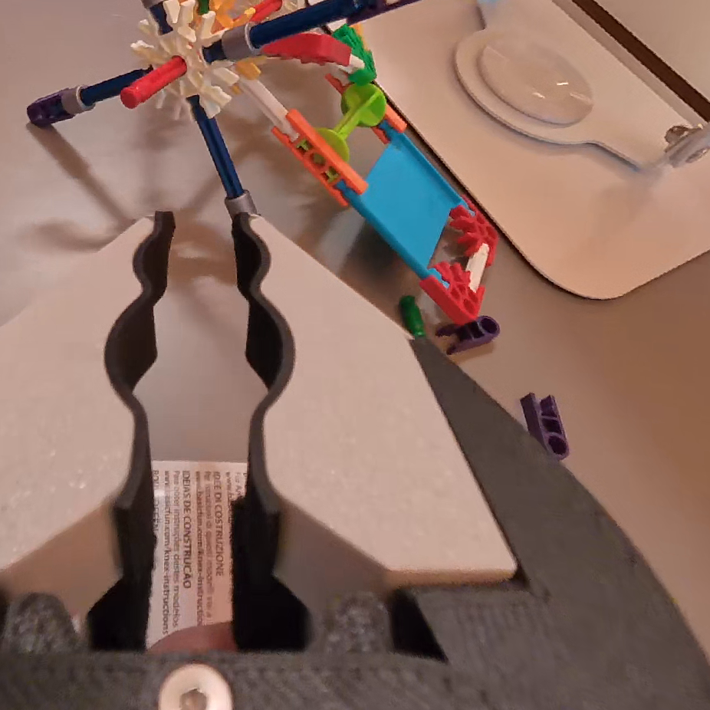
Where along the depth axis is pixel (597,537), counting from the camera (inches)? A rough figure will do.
Approx. 3 in.

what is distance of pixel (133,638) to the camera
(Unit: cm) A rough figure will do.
Approx. 15 cm.

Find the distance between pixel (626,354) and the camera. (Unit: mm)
Approx. 282 mm.

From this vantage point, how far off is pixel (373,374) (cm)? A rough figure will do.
Approx. 9 cm.

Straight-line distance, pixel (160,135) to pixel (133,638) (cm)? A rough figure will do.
Approx. 18 cm.

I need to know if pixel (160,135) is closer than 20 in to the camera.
Yes.

